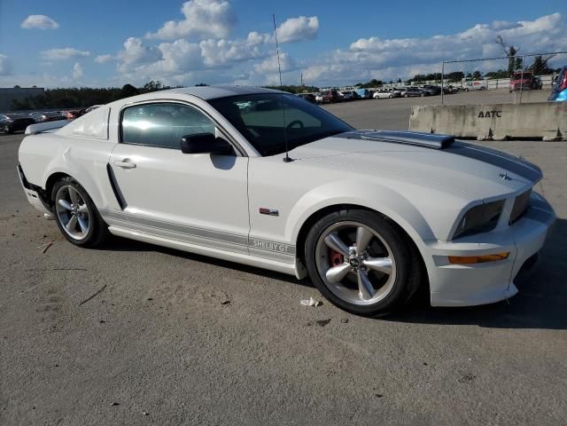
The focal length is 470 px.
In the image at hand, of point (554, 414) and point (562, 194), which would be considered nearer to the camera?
point (554, 414)

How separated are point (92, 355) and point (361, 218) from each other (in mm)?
1893

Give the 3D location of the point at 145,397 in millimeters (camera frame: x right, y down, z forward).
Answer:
(-733, 979, 2490)

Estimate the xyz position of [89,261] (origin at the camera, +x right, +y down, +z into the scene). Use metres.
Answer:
(-1.88, 0.47, 4.52)

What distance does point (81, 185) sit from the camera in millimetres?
4547

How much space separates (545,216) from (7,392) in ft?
11.6

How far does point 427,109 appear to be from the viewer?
1196 centimetres

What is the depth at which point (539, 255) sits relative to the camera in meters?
3.30

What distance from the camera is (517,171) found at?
3285 mm

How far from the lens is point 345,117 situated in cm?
2539

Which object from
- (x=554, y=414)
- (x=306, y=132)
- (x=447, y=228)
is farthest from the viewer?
(x=306, y=132)

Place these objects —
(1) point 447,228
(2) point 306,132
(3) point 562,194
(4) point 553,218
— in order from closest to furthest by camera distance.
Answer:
(1) point 447,228 < (4) point 553,218 < (2) point 306,132 < (3) point 562,194

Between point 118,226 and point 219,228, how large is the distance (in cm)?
130

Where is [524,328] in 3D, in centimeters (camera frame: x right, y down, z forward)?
(152, 73, 295)

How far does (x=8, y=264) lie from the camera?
4.58m

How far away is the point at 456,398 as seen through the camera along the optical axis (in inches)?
92.5

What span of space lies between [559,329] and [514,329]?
0.26m

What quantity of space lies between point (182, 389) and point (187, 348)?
0.41 metres

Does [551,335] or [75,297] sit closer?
[551,335]

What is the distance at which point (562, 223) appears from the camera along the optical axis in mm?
4812

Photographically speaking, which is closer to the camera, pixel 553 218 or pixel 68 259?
pixel 553 218

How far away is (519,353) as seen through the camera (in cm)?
270

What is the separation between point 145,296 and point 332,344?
162 cm
